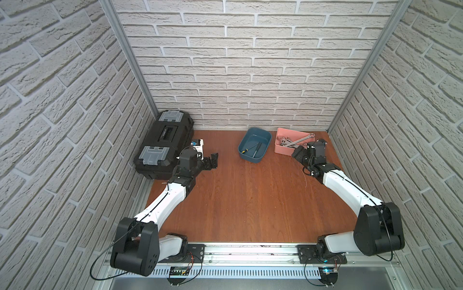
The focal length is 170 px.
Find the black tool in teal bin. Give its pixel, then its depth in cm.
(257, 144), 114.5 cm
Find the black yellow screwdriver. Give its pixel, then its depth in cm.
(246, 149), 110.4 cm
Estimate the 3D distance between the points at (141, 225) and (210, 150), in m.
0.705
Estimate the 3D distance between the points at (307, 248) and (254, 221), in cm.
25.6
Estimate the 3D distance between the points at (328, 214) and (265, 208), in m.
0.314
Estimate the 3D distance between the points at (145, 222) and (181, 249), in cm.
29.0
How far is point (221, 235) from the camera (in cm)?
80.8
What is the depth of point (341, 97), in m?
1.068
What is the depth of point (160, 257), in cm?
51.9
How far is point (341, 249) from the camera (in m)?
0.578
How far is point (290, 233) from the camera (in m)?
0.813
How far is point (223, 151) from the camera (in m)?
1.113
